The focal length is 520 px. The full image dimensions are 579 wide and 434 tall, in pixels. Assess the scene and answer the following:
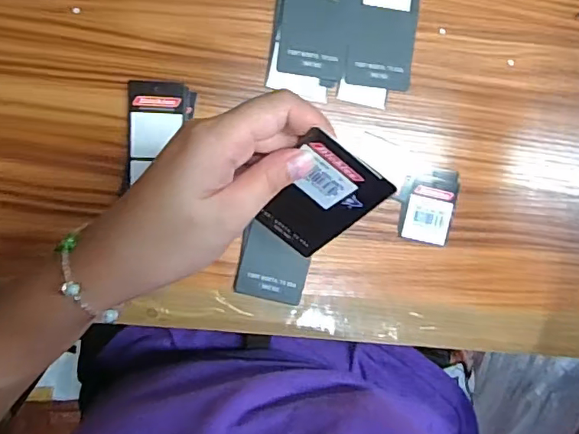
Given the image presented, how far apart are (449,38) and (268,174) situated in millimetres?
224

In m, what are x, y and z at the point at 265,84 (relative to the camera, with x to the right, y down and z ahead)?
(-0.017, -0.094, 0.371)

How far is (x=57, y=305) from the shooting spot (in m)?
0.24

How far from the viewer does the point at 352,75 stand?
15.02 inches

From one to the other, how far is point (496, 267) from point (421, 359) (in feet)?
0.35

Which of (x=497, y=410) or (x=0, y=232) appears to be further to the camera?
(x=497, y=410)

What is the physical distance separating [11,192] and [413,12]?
31.2 centimetres

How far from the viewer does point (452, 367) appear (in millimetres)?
487

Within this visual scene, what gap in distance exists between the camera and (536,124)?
0.41m

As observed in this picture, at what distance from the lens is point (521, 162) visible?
1.363 ft

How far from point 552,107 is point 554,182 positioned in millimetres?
58

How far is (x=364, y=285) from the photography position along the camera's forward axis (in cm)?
39.9

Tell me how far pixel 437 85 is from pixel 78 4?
0.856 feet

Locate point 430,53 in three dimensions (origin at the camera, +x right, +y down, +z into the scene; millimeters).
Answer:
(104, -121, 391)

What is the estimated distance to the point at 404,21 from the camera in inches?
15.14

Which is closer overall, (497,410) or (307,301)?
(307,301)

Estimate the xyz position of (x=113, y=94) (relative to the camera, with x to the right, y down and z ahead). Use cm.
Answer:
(-12.0, -8.4, 35.3)

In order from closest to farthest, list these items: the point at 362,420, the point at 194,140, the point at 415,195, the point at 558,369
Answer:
the point at 194,140
the point at 362,420
the point at 415,195
the point at 558,369

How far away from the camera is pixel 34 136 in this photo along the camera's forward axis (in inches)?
13.70

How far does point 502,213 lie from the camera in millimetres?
414

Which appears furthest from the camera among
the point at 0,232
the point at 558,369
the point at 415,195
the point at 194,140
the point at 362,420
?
the point at 558,369

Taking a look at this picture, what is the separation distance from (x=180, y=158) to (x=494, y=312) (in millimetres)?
299

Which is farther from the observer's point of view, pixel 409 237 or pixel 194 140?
pixel 409 237
